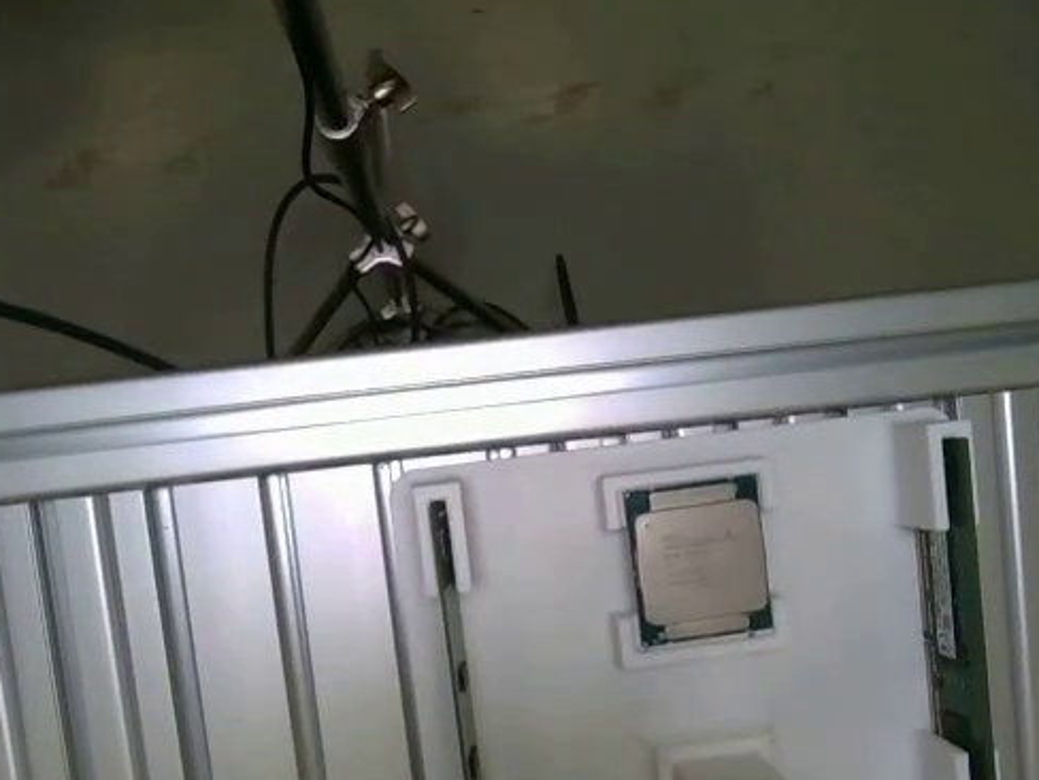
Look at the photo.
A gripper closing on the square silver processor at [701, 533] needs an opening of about 1.7 in.
